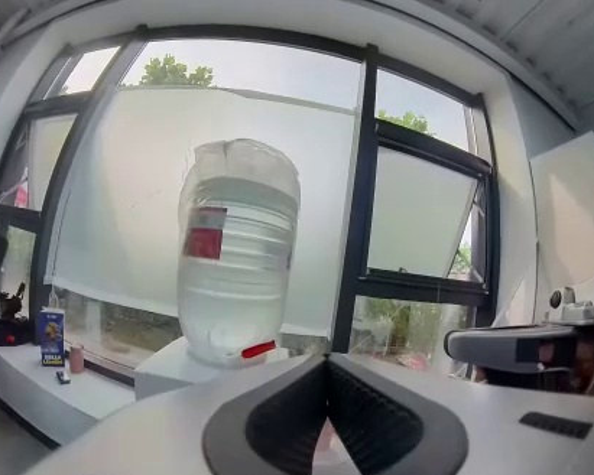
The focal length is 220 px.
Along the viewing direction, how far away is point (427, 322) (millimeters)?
1103 mm or so.
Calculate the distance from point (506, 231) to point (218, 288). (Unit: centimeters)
They're about 148.8 cm apart.
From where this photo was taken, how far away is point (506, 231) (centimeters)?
About 95.3 cm.
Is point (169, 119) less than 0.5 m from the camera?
No.
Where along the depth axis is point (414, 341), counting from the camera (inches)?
43.1 in or so.
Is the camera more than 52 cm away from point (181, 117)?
Yes.
